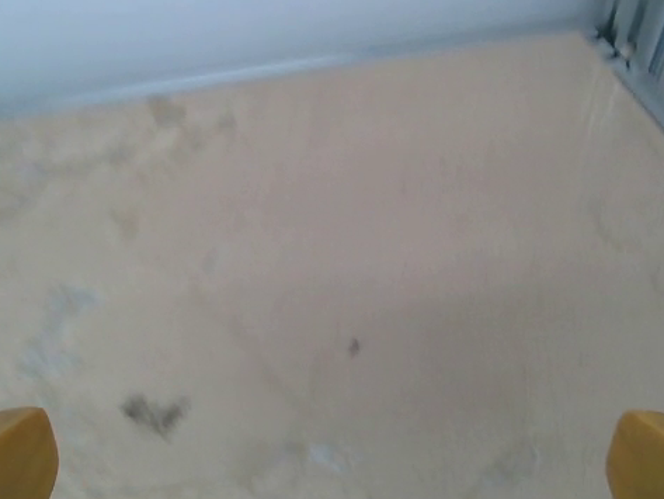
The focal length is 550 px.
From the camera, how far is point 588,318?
0.894 feet

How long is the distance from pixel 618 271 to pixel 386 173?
0.471 feet

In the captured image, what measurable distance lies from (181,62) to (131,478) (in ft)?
1.227

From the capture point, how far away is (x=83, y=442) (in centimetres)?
25.5

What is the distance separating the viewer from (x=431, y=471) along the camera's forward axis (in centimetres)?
23.3

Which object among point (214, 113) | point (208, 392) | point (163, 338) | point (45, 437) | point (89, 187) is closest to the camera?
point (45, 437)

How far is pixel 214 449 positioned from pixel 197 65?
1.203 feet

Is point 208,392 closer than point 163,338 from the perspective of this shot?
Yes

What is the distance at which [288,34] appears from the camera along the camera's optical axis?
1.607 feet

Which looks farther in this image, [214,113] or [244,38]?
[244,38]

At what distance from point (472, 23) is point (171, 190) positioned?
322 mm

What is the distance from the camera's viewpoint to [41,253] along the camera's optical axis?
334 millimetres

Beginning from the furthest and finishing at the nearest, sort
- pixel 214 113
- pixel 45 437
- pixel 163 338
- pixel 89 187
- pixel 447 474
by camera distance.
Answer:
pixel 214 113 → pixel 89 187 → pixel 163 338 → pixel 447 474 → pixel 45 437

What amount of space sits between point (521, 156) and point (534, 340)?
0.134m

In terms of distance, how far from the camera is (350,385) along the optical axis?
261mm

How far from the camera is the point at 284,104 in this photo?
0.410 m

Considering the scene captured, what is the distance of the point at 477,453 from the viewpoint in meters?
0.236

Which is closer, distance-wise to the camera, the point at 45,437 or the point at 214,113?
the point at 45,437

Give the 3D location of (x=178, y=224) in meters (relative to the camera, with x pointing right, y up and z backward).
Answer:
(-0.094, 0.016, -0.339)

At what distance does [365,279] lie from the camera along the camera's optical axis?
0.300 meters

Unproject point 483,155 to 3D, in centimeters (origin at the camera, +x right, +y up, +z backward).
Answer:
(9.8, 6.1, -35.5)

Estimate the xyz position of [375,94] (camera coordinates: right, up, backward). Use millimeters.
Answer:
(32, 115, -408)

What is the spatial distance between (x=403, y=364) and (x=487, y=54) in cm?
27.8
